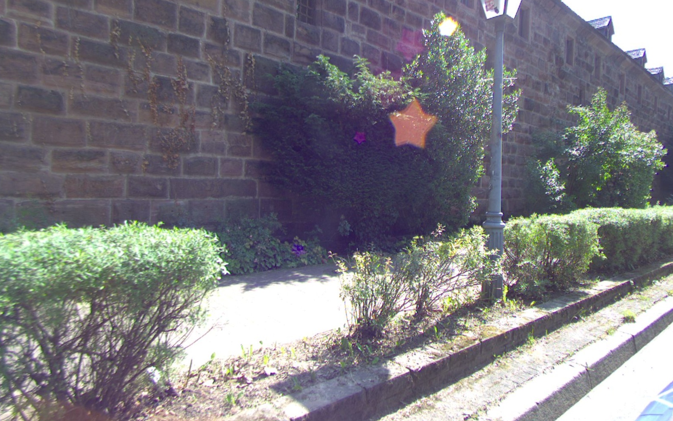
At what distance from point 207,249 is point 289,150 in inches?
106

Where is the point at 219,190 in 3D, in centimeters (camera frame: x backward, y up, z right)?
(-770, 35, -214)

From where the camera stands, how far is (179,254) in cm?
598

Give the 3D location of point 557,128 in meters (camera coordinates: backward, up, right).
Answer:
(-17.89, 3.34, 9.29)

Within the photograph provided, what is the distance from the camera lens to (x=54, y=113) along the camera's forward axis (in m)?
5.93

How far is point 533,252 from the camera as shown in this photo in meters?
5.24

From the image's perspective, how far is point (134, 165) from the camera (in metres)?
6.65

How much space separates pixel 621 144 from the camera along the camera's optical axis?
15.0 m

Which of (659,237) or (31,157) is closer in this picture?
(31,157)

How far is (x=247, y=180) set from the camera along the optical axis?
811 centimetres

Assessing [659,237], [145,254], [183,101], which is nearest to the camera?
[145,254]

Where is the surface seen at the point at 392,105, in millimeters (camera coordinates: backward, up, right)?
(-8420, 2019, 1118)

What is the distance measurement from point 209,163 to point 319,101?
2373 millimetres

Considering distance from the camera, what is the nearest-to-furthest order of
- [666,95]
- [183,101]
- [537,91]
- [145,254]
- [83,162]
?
[145,254] → [83,162] → [183,101] → [537,91] → [666,95]

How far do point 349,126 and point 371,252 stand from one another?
7.94ft

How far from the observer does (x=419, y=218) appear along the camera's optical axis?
965 centimetres

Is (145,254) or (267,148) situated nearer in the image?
(145,254)

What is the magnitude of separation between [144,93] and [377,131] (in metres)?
4.23

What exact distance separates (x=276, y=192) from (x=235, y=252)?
2.37m

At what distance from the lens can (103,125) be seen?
6.34 meters

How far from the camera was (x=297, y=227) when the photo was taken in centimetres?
897

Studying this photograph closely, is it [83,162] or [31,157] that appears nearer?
[31,157]

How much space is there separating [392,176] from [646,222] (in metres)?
4.14
